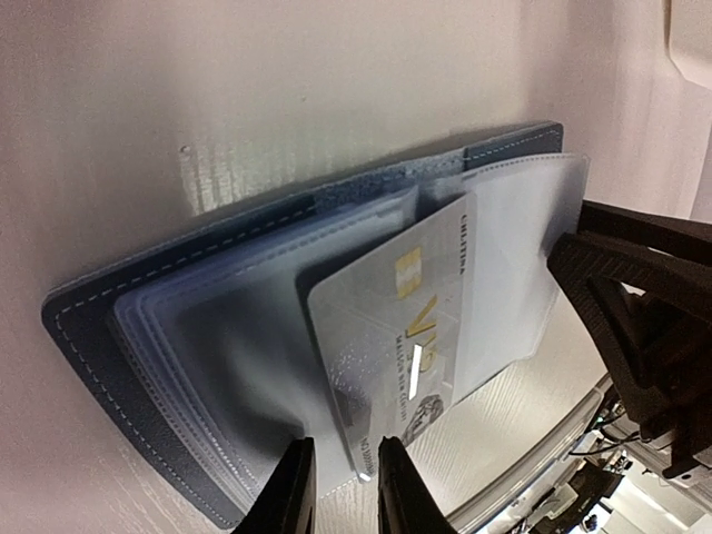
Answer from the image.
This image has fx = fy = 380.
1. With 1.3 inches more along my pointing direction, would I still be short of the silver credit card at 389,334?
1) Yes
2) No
2
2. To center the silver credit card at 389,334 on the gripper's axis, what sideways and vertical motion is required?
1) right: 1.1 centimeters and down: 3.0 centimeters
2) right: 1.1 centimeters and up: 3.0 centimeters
2
